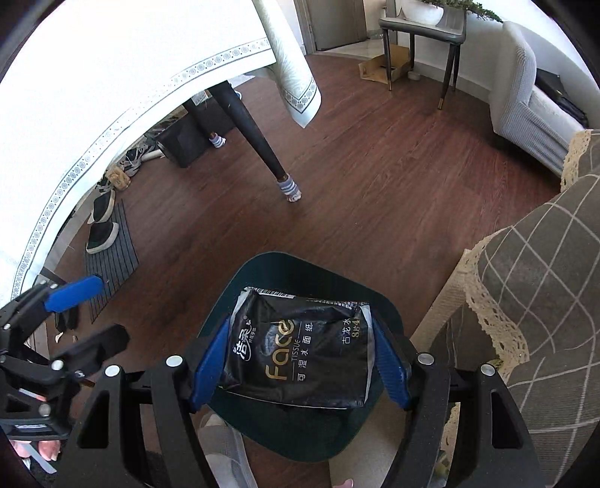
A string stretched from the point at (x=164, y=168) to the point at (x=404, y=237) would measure 1127 mm.
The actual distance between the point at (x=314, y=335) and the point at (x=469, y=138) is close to 1092 mm.
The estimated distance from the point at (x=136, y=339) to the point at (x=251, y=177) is 701 mm.
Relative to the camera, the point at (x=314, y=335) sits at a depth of 102 mm.
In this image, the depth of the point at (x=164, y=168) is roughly 980 mm.
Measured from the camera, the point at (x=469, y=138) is 704 mm away.
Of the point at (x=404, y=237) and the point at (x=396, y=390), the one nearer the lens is the point at (x=396, y=390).
